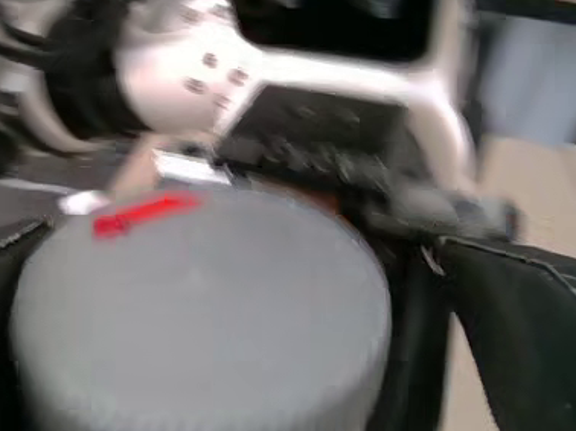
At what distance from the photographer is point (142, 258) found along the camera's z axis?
0.267ft

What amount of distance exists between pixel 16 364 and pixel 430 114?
10.4 cm

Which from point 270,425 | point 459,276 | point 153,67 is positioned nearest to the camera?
point 270,425

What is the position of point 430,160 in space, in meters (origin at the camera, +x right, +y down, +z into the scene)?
(0.032, -0.013, 0.142)

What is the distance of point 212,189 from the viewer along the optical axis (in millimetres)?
101

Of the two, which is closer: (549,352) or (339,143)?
(549,352)

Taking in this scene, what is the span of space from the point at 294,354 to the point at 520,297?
31 mm

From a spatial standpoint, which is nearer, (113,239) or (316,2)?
(113,239)

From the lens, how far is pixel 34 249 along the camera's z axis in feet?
0.264

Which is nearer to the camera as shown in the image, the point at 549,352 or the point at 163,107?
the point at 549,352

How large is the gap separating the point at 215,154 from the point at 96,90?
0.143 meters

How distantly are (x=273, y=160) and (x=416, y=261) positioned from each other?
3.4 centimetres

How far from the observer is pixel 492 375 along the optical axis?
0.087m

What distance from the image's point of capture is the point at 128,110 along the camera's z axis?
0.824ft

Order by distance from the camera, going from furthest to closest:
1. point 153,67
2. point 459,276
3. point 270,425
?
point 153,67, point 459,276, point 270,425

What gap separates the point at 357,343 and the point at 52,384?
0.120ft

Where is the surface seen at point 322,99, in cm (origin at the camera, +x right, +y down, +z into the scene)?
(0.7, -2.6, 13.4)

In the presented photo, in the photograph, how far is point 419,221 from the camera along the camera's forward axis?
0.382ft

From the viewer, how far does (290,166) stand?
0.401 feet

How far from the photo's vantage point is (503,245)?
89 mm

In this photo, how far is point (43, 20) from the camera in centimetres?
25.1

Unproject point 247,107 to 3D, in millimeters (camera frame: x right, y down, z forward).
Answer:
(-9, -25, 135)
